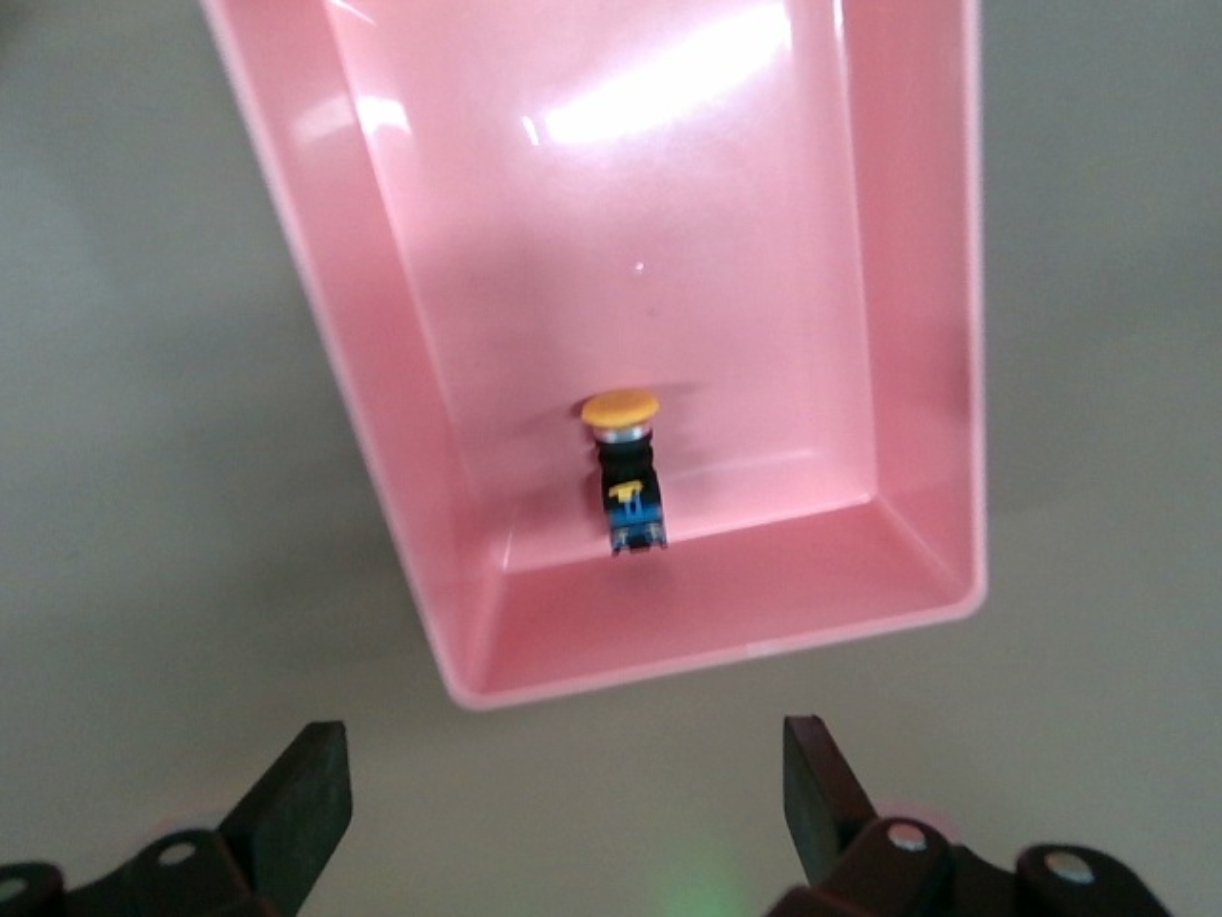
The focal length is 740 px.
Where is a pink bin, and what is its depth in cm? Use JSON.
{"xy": [548, 201], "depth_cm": 34.9}
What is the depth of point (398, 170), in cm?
34.1
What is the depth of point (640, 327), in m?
0.375
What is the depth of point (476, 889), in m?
0.524
